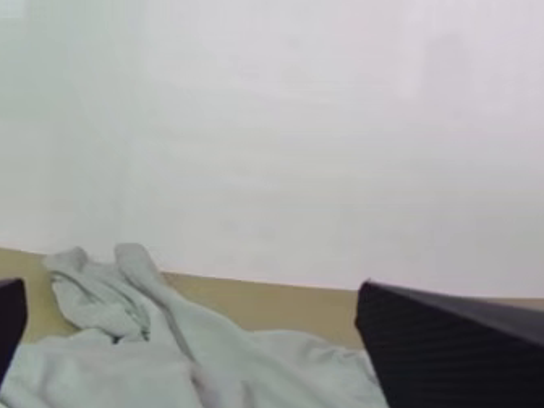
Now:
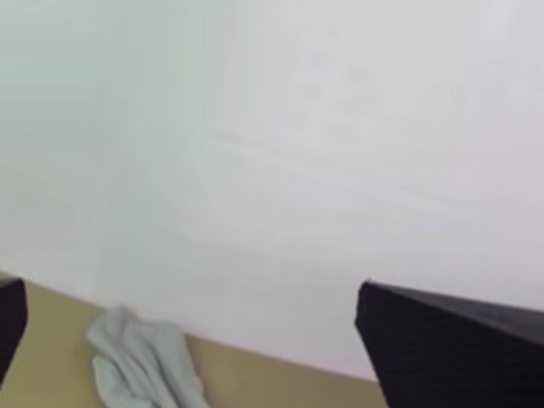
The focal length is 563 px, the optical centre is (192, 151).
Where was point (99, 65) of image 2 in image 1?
out of view
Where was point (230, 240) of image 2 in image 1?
[180, 152]
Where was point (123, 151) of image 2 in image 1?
[58, 76]
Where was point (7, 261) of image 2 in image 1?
out of view
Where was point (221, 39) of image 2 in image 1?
out of view
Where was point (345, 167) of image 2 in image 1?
[281, 55]
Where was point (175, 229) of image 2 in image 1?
[121, 150]
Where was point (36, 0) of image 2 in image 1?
out of view
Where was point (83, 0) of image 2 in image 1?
out of view
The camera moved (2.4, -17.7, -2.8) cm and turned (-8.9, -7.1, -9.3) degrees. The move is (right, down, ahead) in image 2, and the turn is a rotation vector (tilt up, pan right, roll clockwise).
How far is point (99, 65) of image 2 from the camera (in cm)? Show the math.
In image 1: out of view, so can't triangulate
Estimated depth ≈ 55.1 cm
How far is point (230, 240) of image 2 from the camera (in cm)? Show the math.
In image 1: (180, 152)
Lens distortion: small
Corrected for the turn = (180, 152) rotated by (8.9, 7.1, 9.3) degrees = (257, 68)
Shift in y = 68 - 240 = -172 px
Pixels from centre = 68 - 151 = -83 px
Depth = (focal length * move down - pixels from centre * move ahead) / shift = (563 * (-17.7) - (-83) * (-2.8)) / (-172) = (-9965.1 - 232.4) / (-172) = -10197.5 / (-172) = 59.3 cm
